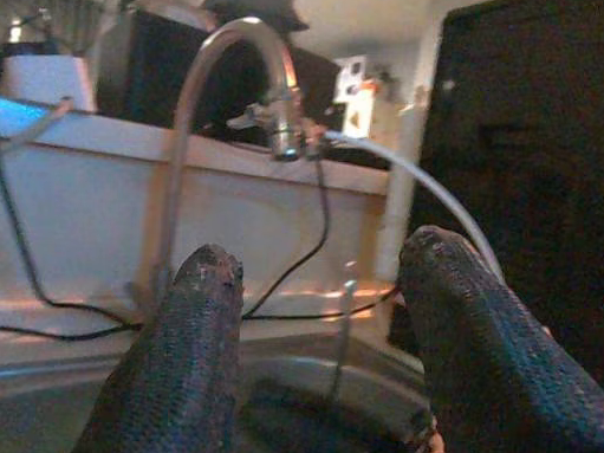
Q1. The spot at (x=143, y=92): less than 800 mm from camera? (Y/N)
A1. Y.

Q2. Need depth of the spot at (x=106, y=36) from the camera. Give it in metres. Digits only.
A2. 0.641

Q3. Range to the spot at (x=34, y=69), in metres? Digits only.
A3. 0.402

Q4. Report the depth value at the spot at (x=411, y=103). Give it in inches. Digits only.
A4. 25.6

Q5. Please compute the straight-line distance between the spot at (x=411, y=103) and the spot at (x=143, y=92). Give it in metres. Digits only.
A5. 0.350

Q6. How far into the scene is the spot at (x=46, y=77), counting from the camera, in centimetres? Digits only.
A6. 40.8

